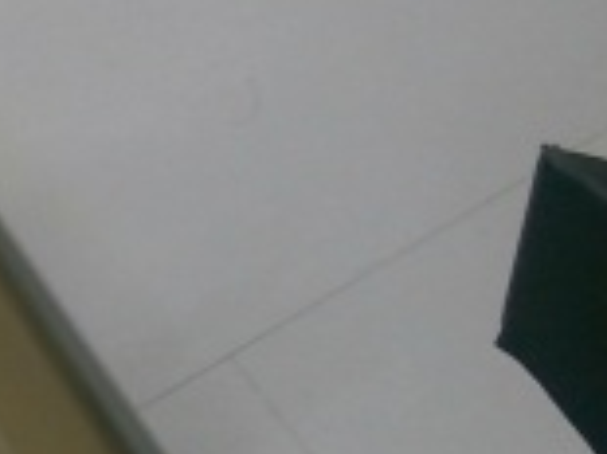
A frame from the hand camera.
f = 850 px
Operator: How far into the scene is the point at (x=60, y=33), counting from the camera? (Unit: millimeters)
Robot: It's 306 millimeters away.
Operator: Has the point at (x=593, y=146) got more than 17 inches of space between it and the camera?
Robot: No.
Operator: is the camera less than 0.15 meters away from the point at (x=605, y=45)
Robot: No.
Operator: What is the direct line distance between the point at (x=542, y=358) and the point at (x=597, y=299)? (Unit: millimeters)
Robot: About 12 millimeters, straight-line.
